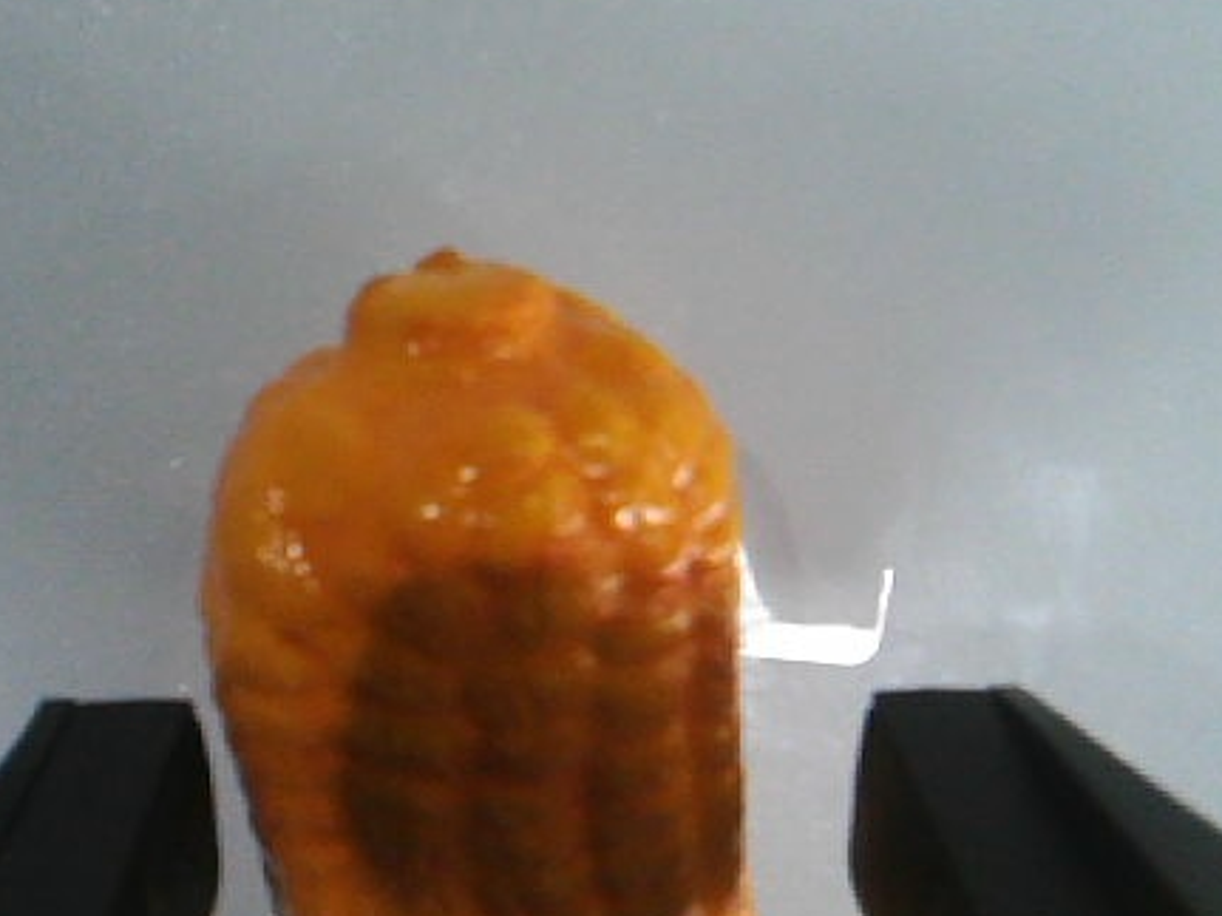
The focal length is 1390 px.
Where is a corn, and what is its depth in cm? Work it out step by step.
Position in the image: (469, 585)
Edges: (222, 712), (735, 686)
Size in pixels = sqrt((735 - 222)^2 + (712 - 686)^2) = 514 px
Physical size: about 3.7 cm
Depth = focal length * physical size / size in pixels = 1390 * 3.7 / 514 = 10.0 cm
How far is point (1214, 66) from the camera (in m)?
0.13
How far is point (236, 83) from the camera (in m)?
0.13
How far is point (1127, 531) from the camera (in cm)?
14.1
